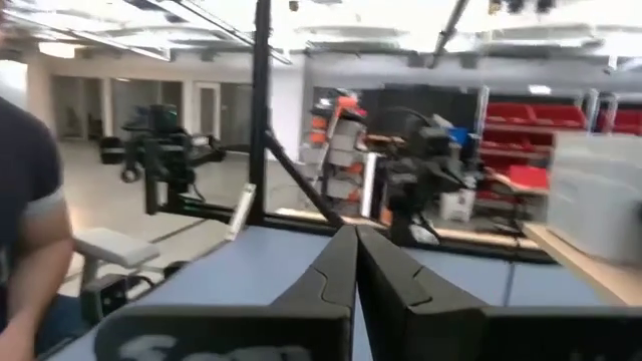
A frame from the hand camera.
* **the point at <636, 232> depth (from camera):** 1.0 ft.
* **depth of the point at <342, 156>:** 9.3 ft.
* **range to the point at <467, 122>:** 12.5 ft.
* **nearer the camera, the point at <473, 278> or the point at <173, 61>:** The point at <473, 278>.
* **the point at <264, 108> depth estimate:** 2.5 ft.
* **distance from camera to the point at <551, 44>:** 12.5 ft.
